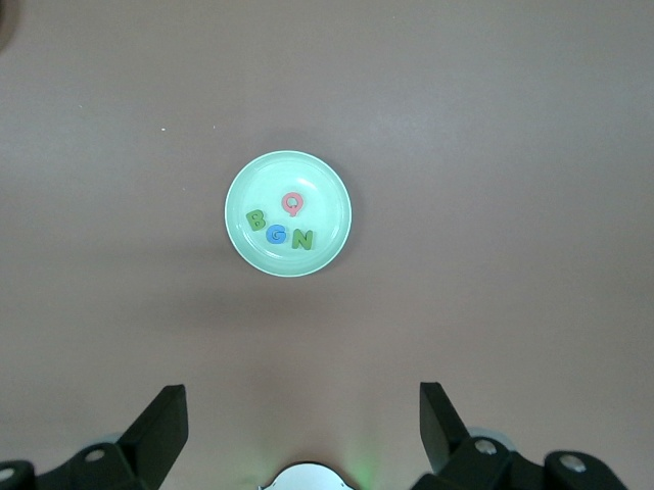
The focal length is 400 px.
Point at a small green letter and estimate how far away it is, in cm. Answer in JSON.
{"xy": [300, 239], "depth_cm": 64.4}
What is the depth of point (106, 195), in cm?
64.1
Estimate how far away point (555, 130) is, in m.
0.61
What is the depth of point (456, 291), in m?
0.66
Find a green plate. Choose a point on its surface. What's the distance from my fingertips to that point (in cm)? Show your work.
Where the fingertips would meet: pixel (303, 390), depth ≈ 16.4 cm
Green plate: pixel (287, 204), depth ≈ 63.6 cm
Ahead = object depth - fingertip depth = 63.6 - 16.4 = 47.2 cm
Right of the fingertips ≈ -5.6 cm
Down from the fingertips ≈ -12.7 cm
Distance = sqrt(ahead^2 + right^2 + down^2) = sqrt(47.2^2 + (-5.6)^2 + (-12.7)^2) = 49.2 cm
